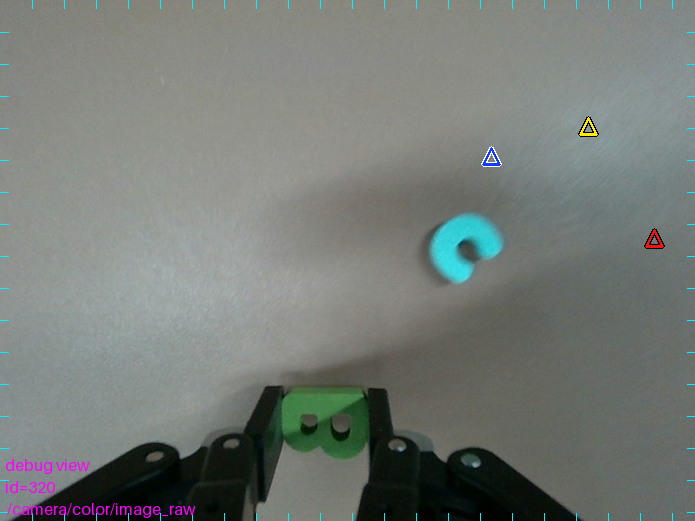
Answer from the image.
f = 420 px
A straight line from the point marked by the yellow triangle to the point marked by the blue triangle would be 3.9 centimetres long.
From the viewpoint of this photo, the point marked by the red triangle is 16.4 centimetres away.
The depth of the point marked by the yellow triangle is 16.2 centimetres.
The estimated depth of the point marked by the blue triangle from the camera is 16.3 centimetres.
